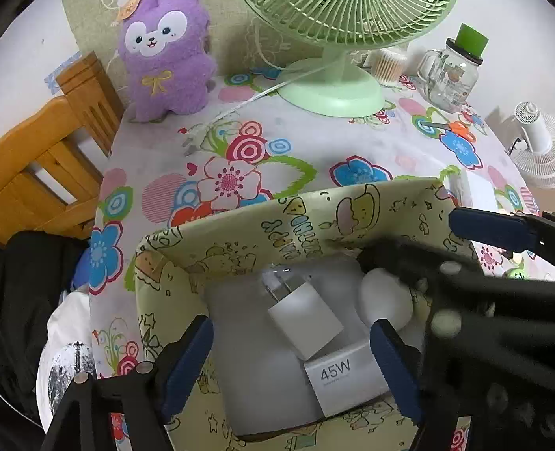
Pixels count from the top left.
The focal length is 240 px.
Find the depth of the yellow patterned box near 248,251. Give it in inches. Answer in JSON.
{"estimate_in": 5.9}
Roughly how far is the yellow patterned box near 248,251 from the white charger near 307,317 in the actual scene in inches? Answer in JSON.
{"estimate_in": 2.5}
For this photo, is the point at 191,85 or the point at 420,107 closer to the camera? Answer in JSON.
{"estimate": "point at 191,85"}
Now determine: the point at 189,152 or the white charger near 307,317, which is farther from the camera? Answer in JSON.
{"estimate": "point at 189,152"}
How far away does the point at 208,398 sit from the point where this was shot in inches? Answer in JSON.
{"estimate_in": 4.7}
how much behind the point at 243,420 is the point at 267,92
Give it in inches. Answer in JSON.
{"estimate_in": 7.0}
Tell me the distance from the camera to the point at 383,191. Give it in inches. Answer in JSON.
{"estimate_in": 5.3}
